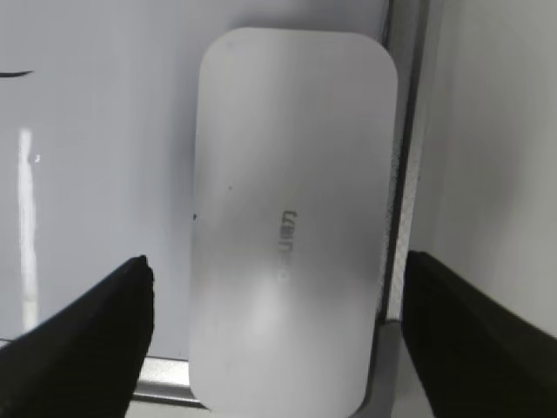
the move, not forward, that aims the claw at the eraser at column 291, row 218?
=> Jog 0.2 inches right and 0.4 inches up.
fingertips to the eraser at column 291, row 218, forward component along the tool axis only?
=> About 0.8 inches.
